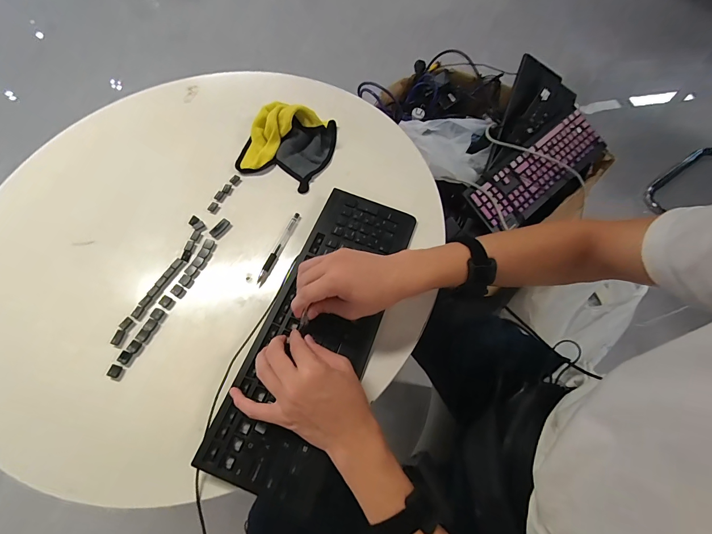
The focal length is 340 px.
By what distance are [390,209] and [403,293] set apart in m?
0.18

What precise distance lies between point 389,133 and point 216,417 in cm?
53.8

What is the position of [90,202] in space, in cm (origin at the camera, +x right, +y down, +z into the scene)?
(-44.6, -10.8, 57.2)

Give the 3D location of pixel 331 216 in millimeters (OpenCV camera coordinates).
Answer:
(-38, -78, 530)

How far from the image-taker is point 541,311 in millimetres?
934

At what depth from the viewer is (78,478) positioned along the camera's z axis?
1.301ft

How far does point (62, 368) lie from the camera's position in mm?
461

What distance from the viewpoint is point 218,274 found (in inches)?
20.26

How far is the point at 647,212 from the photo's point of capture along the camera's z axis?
5.013 ft

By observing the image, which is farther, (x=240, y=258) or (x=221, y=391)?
(x=240, y=258)

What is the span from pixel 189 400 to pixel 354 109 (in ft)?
1.82

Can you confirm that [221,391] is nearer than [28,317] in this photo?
Yes

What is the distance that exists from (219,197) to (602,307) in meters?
0.93

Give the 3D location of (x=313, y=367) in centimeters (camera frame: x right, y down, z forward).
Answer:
(-4.5, 10.6, 36.2)

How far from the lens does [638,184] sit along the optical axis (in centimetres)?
163.5

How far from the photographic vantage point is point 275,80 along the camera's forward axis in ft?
2.29

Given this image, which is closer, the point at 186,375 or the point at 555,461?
the point at 555,461

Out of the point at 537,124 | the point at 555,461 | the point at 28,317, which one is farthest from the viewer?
the point at 537,124

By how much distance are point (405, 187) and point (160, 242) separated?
422mm

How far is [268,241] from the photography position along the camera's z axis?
539 mm

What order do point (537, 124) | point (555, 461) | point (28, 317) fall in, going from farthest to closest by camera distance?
point (537, 124) > point (28, 317) > point (555, 461)

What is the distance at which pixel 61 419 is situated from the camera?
1.411 feet

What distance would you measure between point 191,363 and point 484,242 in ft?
1.37
